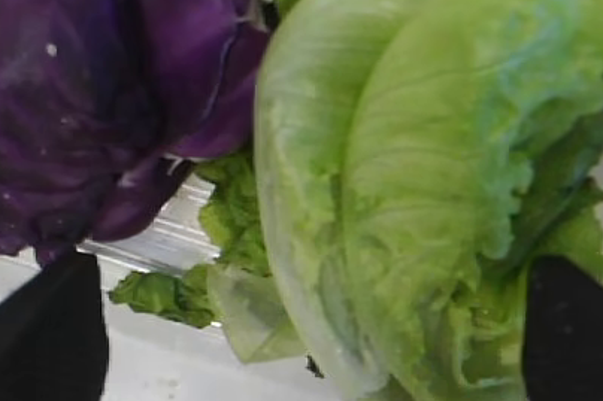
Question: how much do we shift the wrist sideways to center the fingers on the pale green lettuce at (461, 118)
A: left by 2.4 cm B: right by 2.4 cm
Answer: B

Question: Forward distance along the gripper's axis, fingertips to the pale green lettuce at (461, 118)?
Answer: 1.1 cm

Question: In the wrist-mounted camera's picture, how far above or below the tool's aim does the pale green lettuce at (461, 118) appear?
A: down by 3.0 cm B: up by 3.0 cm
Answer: B

